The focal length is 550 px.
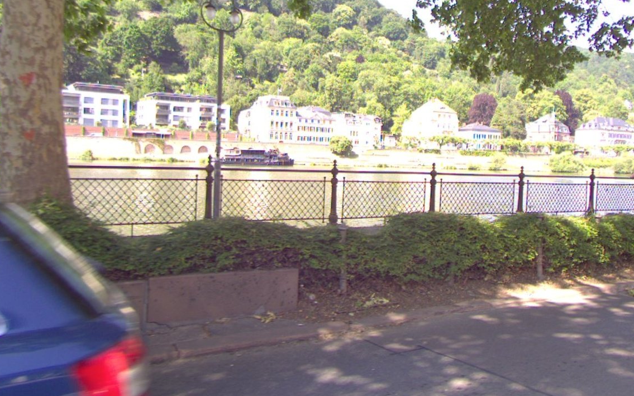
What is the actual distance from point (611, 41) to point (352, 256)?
38.7 feet

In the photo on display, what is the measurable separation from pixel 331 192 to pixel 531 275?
13.6 ft

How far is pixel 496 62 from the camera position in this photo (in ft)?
57.6

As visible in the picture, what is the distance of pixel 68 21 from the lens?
924 centimetres

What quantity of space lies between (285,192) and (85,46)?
14.0 ft

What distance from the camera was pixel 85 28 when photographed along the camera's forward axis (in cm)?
937

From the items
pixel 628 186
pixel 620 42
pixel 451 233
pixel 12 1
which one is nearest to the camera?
pixel 12 1

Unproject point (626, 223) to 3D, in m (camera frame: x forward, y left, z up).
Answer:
(8.54, -4.80, -0.37)

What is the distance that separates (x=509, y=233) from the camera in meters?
7.12

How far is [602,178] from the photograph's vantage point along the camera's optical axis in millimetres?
14898

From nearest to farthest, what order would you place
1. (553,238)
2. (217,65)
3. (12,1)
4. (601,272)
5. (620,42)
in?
(12,1)
(553,238)
(601,272)
(217,65)
(620,42)

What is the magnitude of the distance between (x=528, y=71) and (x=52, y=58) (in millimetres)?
12718

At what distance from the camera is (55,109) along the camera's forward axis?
203 inches

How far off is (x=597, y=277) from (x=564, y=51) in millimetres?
9011

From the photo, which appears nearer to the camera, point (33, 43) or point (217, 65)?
point (33, 43)

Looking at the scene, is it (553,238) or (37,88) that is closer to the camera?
(37,88)

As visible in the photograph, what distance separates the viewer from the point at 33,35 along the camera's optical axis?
4.90 m

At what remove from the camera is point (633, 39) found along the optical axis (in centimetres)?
1373

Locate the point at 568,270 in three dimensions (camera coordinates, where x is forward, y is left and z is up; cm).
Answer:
(792, -360, -99)

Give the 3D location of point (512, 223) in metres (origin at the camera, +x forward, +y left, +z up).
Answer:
(7.40, -2.63, -0.32)

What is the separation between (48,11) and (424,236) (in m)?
4.54

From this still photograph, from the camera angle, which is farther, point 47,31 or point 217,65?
point 217,65

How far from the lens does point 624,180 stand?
1551 centimetres
